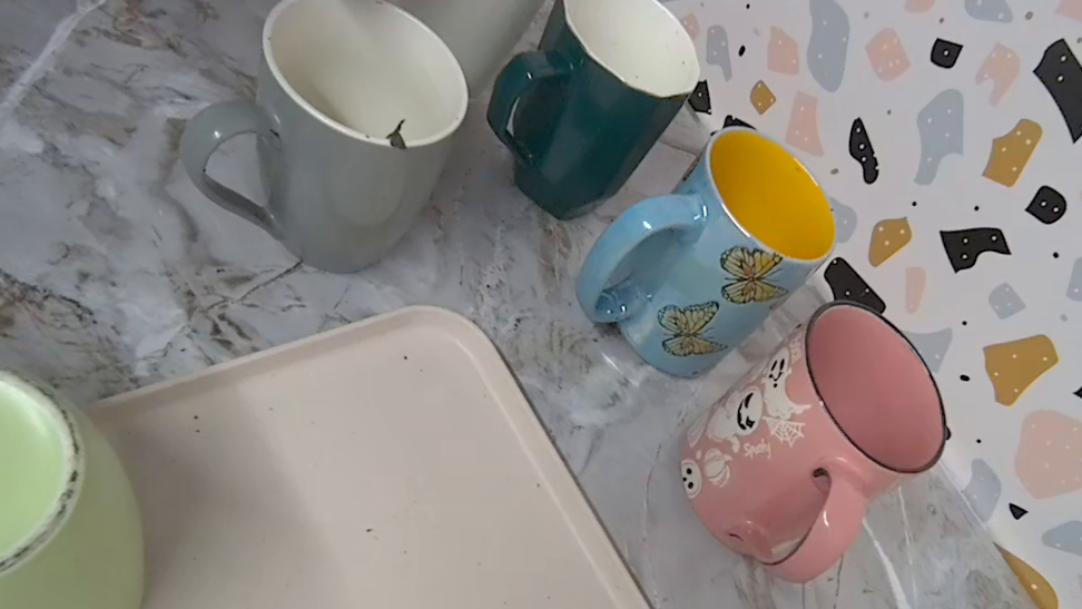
Depth of the pale grey-white mug at pixel column 332, row 156 from the viewer, in cm? -> 29.8 centimeters.
